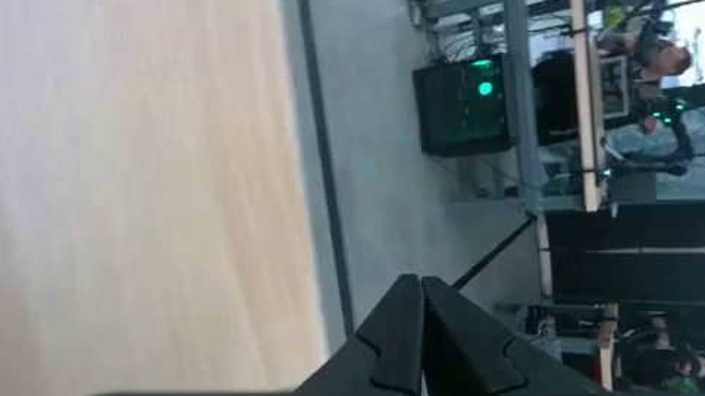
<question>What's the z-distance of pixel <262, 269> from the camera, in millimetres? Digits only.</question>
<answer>148</answer>
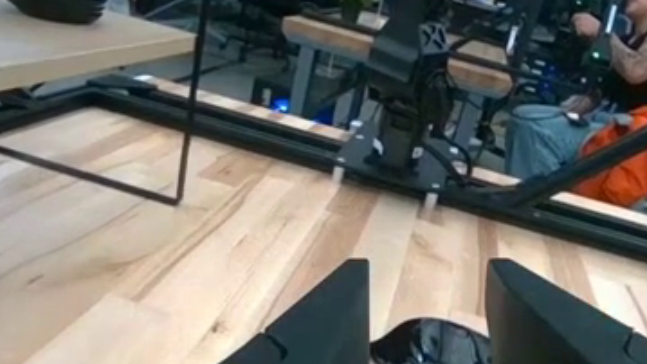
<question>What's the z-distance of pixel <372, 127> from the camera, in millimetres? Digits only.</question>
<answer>727</answer>
